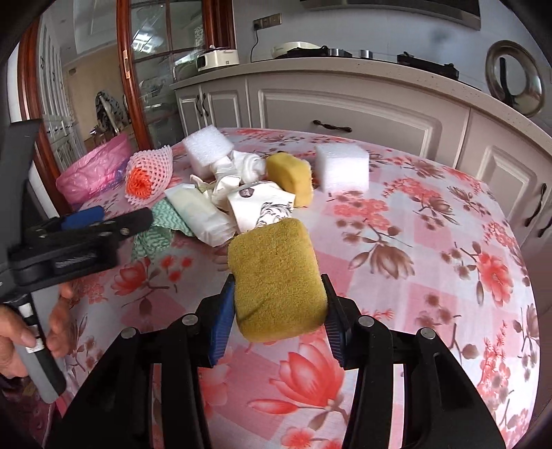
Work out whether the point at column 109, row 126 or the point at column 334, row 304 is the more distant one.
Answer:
The point at column 109, row 126.
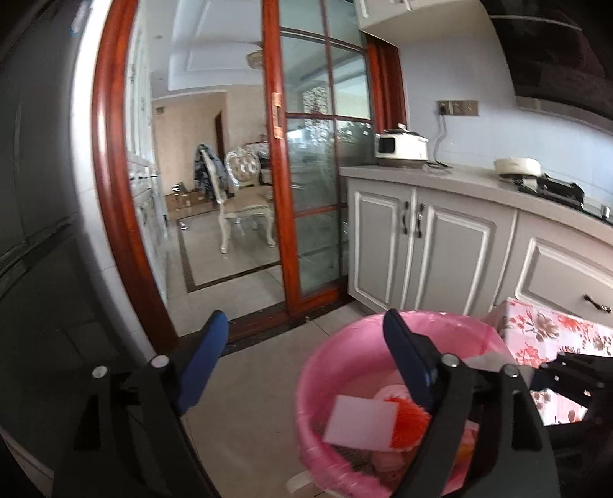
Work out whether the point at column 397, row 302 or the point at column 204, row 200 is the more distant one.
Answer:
The point at column 204, row 200.
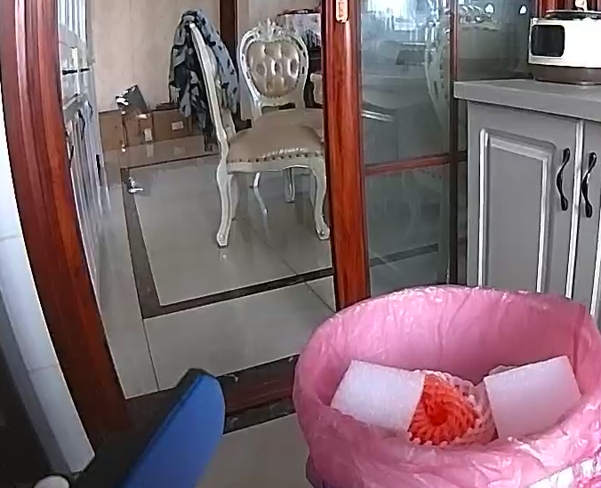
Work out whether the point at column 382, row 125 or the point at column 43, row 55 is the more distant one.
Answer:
The point at column 382, row 125.
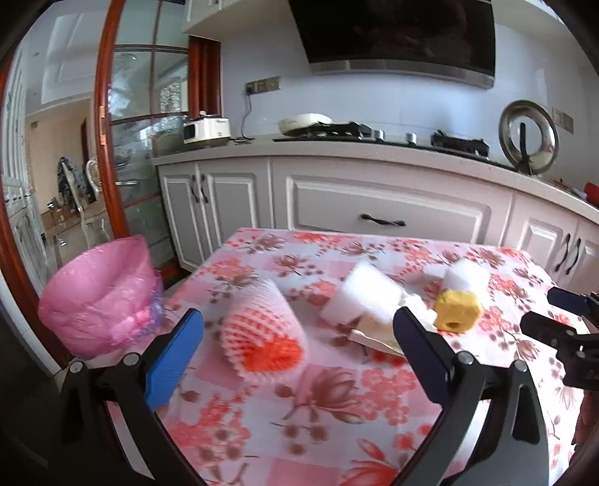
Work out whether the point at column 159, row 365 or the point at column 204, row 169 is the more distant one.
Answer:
The point at column 204, row 169.
